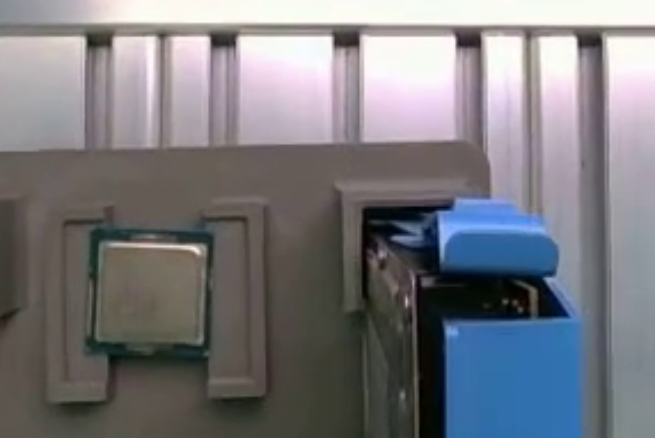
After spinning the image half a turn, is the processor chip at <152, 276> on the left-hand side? no
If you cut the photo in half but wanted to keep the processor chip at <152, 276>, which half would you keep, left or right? left
